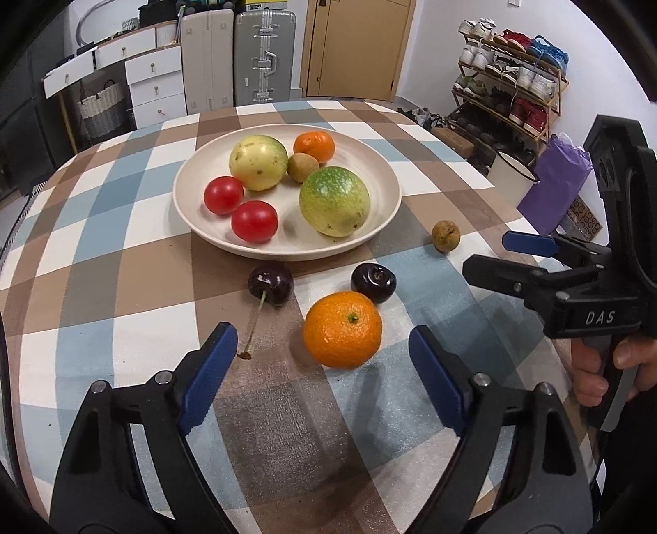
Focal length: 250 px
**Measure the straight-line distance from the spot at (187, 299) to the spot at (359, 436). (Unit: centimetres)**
approx. 13 centimetres

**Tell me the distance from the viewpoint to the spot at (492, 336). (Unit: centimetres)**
approx. 15 centimetres

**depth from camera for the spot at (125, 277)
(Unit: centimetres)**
approx. 15 centimetres

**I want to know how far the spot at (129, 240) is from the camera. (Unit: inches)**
approx. 7 inches

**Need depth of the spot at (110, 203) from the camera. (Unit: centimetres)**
approx. 20 centimetres

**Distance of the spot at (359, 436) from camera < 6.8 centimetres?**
nope

